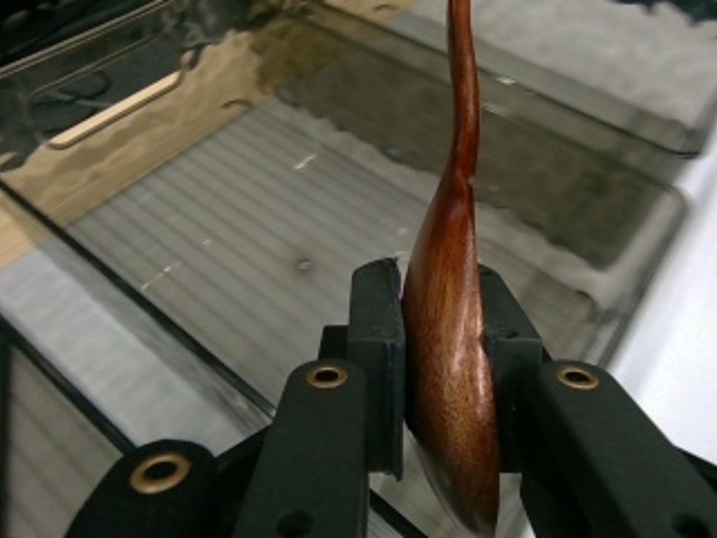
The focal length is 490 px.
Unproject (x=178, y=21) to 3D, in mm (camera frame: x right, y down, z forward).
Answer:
(-97, -133, 264)

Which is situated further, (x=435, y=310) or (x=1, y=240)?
(x=1, y=240)

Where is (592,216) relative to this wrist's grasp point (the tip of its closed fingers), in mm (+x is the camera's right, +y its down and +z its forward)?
(89, -31, 97)

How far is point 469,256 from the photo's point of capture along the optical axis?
8.5cm

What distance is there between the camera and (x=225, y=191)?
0.274 m

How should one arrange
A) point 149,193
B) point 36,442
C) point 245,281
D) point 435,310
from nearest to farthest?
point 435,310 → point 36,442 → point 245,281 → point 149,193

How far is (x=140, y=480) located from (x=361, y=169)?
0.244m

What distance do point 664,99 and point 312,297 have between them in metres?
0.269

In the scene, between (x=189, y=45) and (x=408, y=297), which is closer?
(x=408, y=297)

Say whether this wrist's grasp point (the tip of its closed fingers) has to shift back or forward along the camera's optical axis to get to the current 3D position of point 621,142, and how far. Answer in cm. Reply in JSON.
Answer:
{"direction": "forward", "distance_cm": 7.7}

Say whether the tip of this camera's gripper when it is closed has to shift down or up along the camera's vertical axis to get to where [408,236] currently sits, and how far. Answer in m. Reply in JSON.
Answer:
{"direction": "up", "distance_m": 0.025}

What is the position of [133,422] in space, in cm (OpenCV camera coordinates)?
(-9.1, 6.2, 20.0)

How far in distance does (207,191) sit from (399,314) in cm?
21.7

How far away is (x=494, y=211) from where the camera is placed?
25.3 cm

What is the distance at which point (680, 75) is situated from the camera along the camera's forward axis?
0.976 feet

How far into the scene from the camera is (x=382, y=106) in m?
0.254

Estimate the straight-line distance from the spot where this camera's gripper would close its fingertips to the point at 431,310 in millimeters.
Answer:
32

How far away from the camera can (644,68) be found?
12.22 inches

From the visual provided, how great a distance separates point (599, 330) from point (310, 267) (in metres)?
0.143

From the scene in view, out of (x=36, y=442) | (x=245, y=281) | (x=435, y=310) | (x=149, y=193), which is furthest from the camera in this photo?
(x=149, y=193)

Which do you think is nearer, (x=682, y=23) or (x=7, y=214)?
(x=7, y=214)

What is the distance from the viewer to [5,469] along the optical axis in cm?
18.8

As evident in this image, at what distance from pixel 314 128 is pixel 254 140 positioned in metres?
0.037

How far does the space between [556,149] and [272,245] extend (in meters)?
0.143

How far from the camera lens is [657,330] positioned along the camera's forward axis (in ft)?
0.744

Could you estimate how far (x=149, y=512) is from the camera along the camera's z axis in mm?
52

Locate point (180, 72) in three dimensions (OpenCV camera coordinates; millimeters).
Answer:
(-101, -111, 279)
